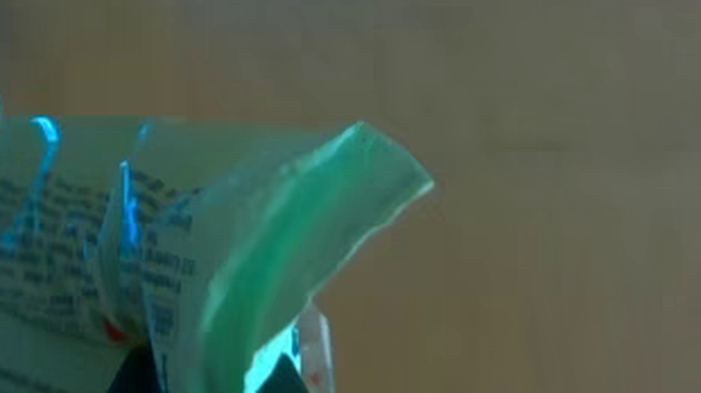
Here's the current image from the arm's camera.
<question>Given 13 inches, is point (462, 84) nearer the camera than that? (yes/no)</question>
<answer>yes</answer>
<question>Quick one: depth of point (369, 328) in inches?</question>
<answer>13.1 inches</answer>
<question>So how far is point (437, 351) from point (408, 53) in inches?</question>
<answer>5.5 inches</answer>
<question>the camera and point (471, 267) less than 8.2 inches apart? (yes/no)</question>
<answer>no</answer>
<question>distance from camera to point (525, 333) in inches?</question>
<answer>12.5 inches</answer>
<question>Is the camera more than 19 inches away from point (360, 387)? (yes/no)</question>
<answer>no</answer>
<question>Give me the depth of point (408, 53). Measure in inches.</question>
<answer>10.0 inches</answer>
